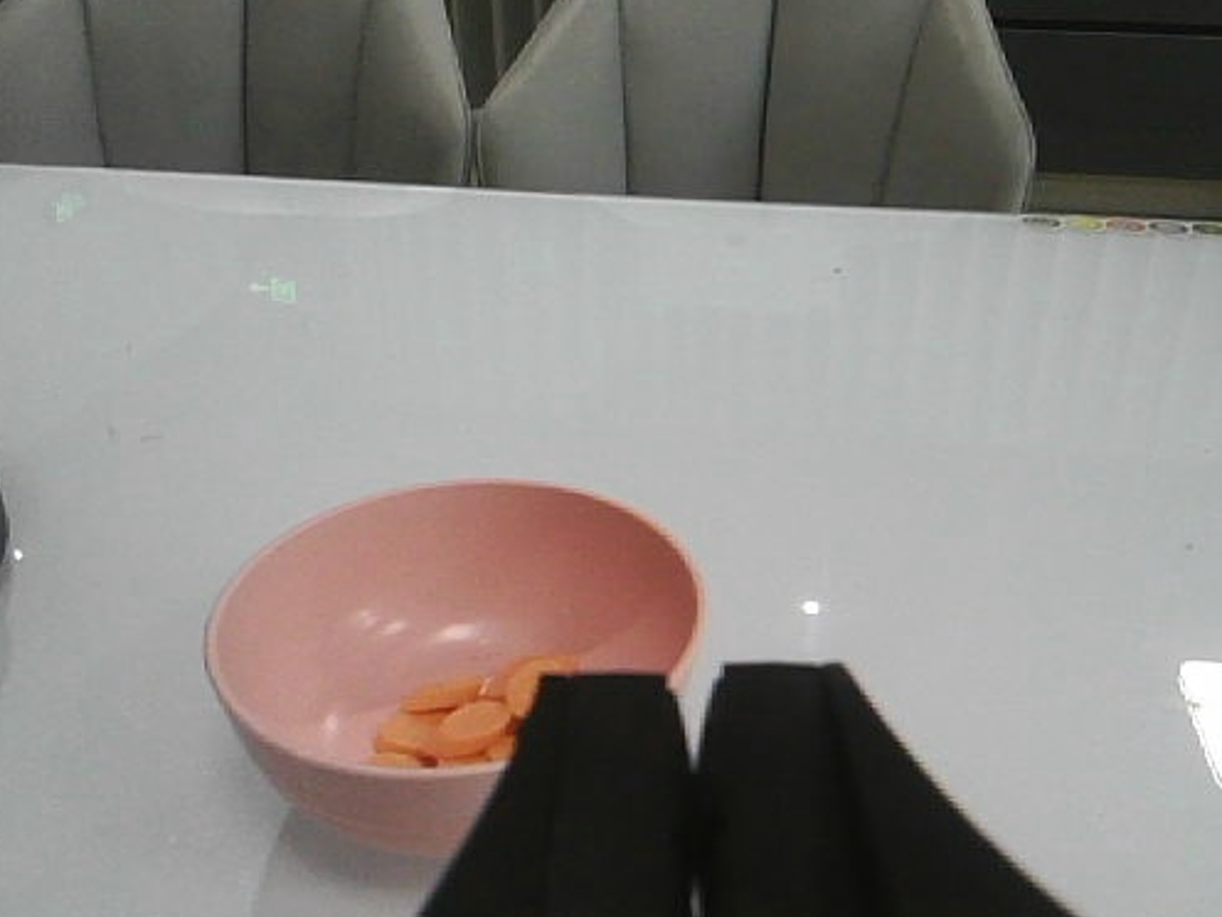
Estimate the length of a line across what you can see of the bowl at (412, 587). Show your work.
Actual size: about 13.2 cm
Edge pixels: (261, 769), (625, 507)
Size in pixels = sqrt((625 - 261)^2 + (769 - 507)^2) = 448 px
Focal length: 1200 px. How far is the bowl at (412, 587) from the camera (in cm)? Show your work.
Distance = focal length * actual size / size in pixels = 1200 * 13.2 / 448 = 35.4 cm
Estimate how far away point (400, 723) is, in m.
0.362
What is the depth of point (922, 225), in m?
0.792
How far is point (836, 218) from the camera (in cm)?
80.7
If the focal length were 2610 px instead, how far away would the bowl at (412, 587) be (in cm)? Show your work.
Distance = focal length * actual size / size in pixels = 2610 * 13.2 / 448 = 76.9 cm
